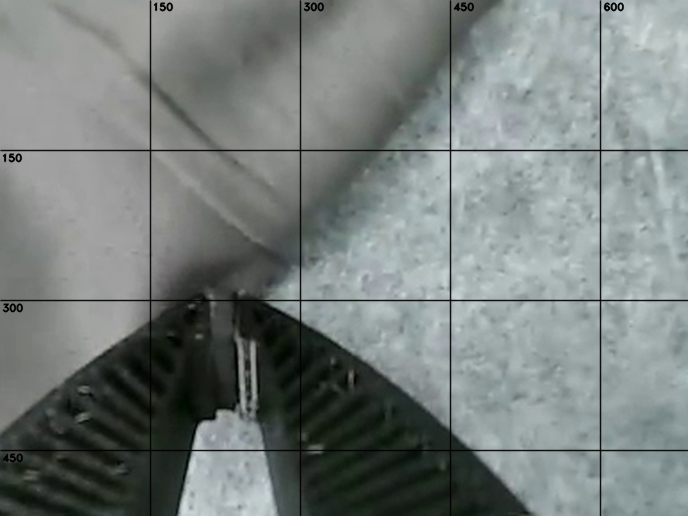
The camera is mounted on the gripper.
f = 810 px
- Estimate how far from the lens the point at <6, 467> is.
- 10.0 centimeters
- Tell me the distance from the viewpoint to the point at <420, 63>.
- 12.3 centimeters
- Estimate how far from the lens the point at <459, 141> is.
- 12.6 centimeters
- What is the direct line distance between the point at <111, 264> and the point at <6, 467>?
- 4.5 centimeters
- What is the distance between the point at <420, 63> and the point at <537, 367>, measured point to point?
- 5.1 centimeters
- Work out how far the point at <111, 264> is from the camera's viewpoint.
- 13.8 centimeters
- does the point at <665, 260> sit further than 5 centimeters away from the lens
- yep
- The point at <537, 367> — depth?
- 13.2 centimeters
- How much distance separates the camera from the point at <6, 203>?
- 13.6 centimeters
